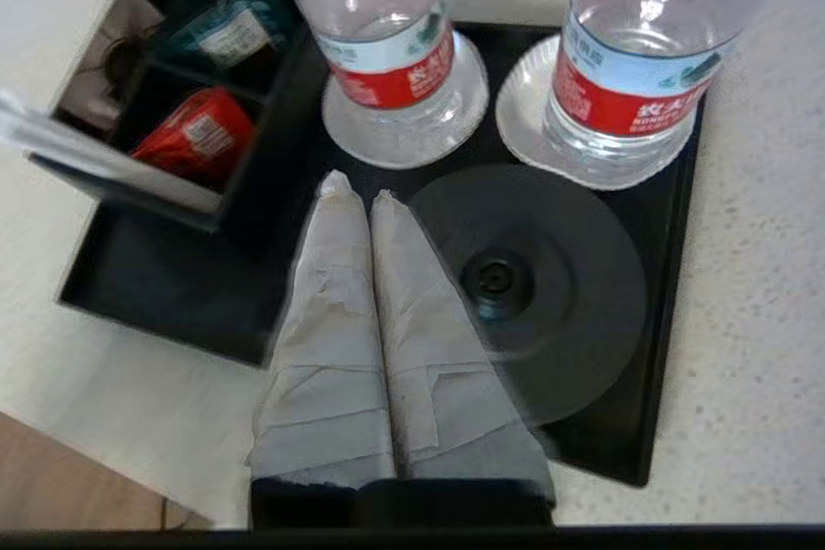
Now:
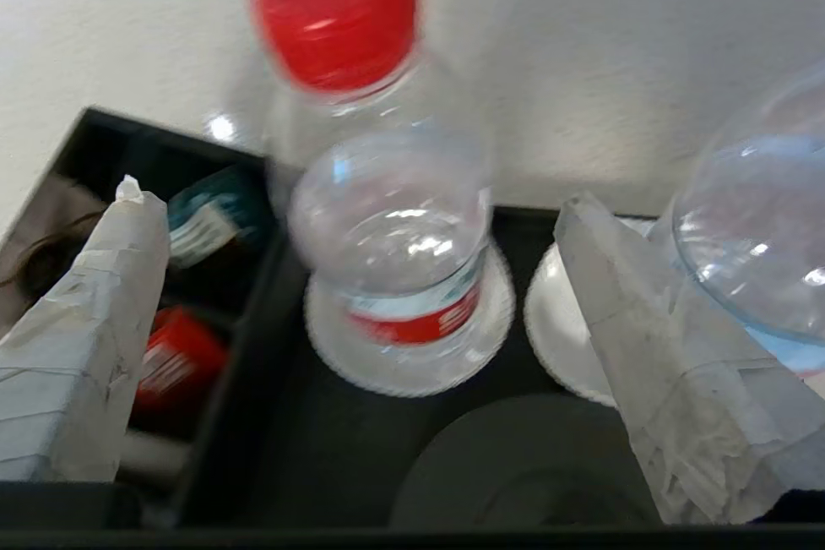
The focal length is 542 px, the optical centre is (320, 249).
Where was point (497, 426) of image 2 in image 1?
[460, 186]
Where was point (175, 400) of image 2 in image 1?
[219, 168]
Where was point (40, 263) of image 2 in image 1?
[118, 59]
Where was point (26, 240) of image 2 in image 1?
[110, 36]
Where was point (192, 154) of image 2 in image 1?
out of view
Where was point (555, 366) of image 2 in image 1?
[511, 143]
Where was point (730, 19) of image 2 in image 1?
out of view
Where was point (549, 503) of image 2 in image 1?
[489, 235]
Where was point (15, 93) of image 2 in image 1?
out of view
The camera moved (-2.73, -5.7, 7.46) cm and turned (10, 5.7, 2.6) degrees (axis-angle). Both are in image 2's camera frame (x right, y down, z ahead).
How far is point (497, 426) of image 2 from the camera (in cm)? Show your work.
Match in image 1: (460, 186)
Lens distortion: small
Without the rotation = (460, 186) rotated by (-10, -5.7, -2.6) degrees = (402, 276)
Shift in y = 276 - 426 = -150 px
Pixels from centre = 276 - 249 = 27 px
Depth = (focal length × move down - pixels from centre × move ahead) / shift = (542 × (-5.7) - 27 × 7.46) / (-150) = (-3089.4 - 201.42) / (-150) = -3290.82 / (-150) = 21.9 cm
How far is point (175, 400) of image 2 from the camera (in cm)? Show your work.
Match in image 1: (219, 168)
Lens distortion: small
Without the rotation = (219, 168) rotated by (-10, -5.7, -2.6) degrees = (162, 268)
Shift in y = 268 - 400 = -132 px
Pixels from centre = 268 - 249 = 19 px
Depth = (focal length × move down - pixels from centre × move ahead) / shift = (542 × (-5.7) - 19 × 7.46) / (-132) = (-3089.4 - 141.74) / (-132) = -3231.14 / (-132) = 24.5 cm
